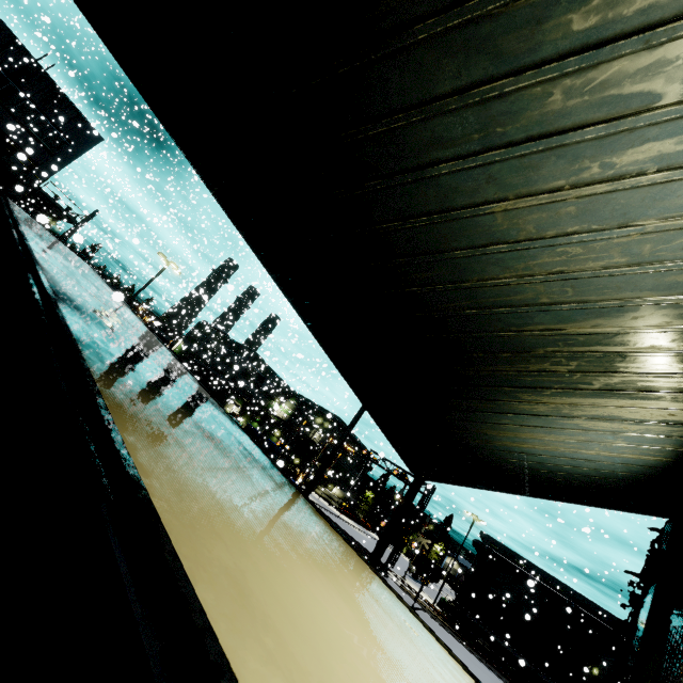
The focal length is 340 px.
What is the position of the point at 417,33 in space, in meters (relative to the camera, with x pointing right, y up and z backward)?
(0.51, 2.07, -2.30)

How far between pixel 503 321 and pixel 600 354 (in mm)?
1329

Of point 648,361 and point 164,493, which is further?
point 648,361

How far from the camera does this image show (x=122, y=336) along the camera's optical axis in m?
3.65

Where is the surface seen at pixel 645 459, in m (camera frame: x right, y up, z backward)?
(5.59, -2.17, -6.29)

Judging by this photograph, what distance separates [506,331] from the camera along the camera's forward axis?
4.44m

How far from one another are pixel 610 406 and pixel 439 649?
15.0ft

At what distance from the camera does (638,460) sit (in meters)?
6.38

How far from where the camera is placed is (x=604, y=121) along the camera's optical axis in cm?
243

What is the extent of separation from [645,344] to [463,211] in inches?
112

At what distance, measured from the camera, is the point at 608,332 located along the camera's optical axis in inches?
158

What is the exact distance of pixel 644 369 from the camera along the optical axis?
4.38m

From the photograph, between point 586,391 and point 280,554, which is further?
point 586,391

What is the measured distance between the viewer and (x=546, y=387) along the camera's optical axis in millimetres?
5238

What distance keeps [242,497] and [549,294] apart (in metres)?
3.69

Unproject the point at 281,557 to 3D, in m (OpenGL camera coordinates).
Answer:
(-0.28, -1.01, -1.60)

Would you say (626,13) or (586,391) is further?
(586,391)

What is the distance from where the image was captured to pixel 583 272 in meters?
3.46

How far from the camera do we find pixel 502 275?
3.74 meters

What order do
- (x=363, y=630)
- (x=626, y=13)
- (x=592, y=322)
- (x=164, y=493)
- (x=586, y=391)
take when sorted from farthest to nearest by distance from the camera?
(x=586, y=391), (x=592, y=322), (x=626, y=13), (x=363, y=630), (x=164, y=493)

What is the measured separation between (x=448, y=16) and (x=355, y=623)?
139 inches

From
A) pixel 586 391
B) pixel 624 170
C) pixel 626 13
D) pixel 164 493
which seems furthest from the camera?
pixel 586 391

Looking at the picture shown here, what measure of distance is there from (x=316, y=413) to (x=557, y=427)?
71.5 meters
